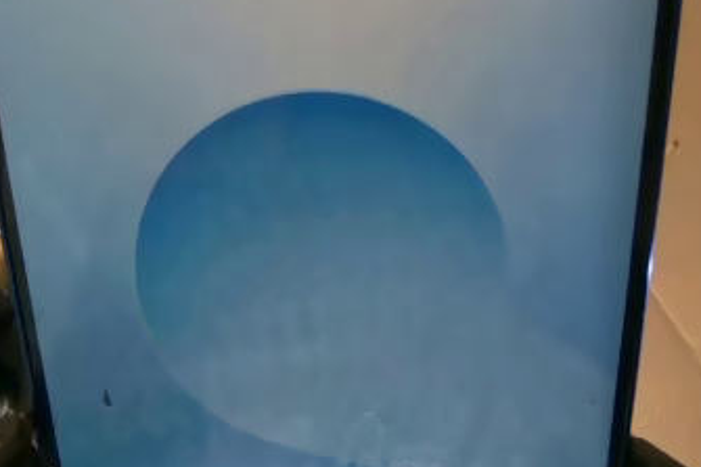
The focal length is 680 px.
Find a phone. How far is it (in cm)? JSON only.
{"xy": [323, 51], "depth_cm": 7.1}
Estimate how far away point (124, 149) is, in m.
0.075
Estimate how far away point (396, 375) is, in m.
0.082
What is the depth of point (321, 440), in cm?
8.4
